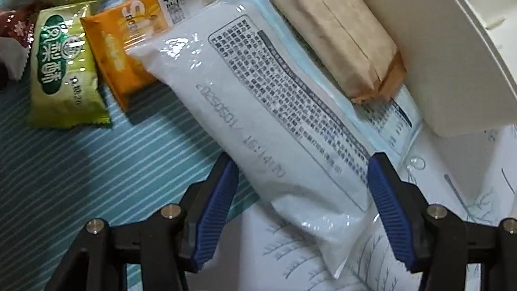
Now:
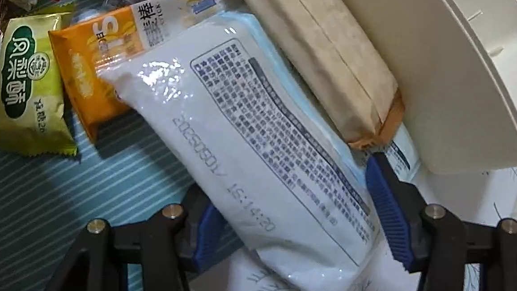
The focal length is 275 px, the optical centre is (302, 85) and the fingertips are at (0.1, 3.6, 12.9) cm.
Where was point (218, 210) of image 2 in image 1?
[235, 162]
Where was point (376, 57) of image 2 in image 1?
[375, 24]
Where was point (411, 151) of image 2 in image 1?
[413, 111]
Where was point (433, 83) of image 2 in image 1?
[428, 45]
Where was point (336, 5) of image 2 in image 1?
out of view
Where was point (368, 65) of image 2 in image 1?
[366, 31]
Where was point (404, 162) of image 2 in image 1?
[406, 120]
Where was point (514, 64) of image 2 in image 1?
[514, 33]
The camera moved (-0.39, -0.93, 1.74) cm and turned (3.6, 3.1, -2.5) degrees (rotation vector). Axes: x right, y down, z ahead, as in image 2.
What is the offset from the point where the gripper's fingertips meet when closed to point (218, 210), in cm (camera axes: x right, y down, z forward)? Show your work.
In image 1: (235, 162)
Lens distortion: too large to triangulate
Depth by eye: about 8.6 cm
Right of the camera: about -2.9 cm
Down from the camera: about 4.3 cm
From the fingertips = (right, down, depth) - fingertips = (-2.9, 4.3, 8.6) - (0.1, 3.6, 12.9) = (-3.0, 0.7, -4.3) cm
Between the fingers? maybe
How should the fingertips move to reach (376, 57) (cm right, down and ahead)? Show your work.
In image 1: (375, 24)
Lens distortion: too large to triangulate
Depth by eye: about 14.5 cm
Right of the camera = (x - centre x) * depth / focal length = (376 - 302) * 14.5 / 275 = 3.9 cm
Down from the camera = (y - centre y) * depth / focal length = (57 - 85) * 14.5 / 275 = -1.5 cm
From the fingertips = (right, down, depth) - fingertips = (3.9, -1.5, 14.5) - (0.1, 3.6, 12.9) = (3.8, -5.1, 1.6) cm
Between the fingers? no
